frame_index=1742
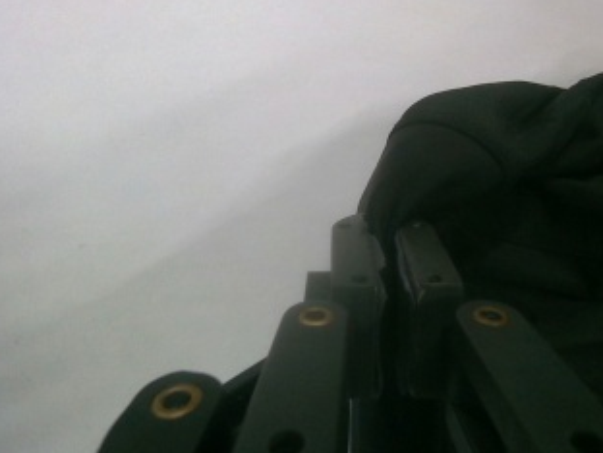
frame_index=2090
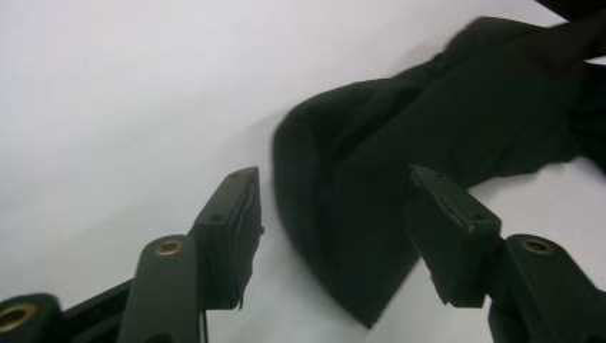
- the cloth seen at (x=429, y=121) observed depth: 17 cm
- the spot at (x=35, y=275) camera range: 13 cm
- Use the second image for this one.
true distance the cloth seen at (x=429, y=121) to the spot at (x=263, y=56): 13 cm
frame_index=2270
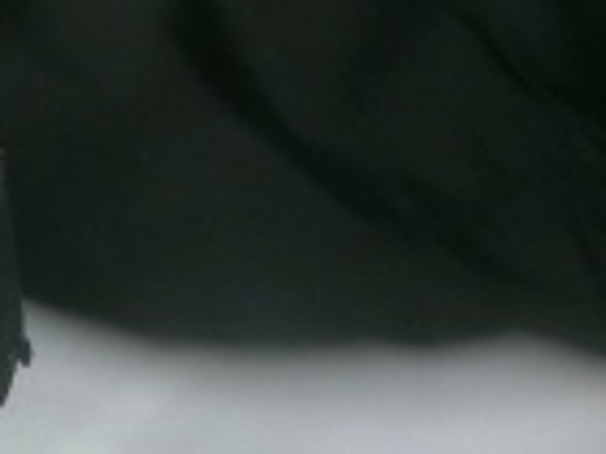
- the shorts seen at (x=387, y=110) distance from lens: 21 cm
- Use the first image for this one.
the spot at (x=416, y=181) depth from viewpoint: 13 cm
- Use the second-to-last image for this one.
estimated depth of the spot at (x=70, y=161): 16 cm
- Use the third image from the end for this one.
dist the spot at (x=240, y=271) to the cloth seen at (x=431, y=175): 8 cm
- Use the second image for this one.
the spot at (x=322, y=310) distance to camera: 15 cm
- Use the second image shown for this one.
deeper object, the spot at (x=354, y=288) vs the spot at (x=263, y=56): the spot at (x=263, y=56)
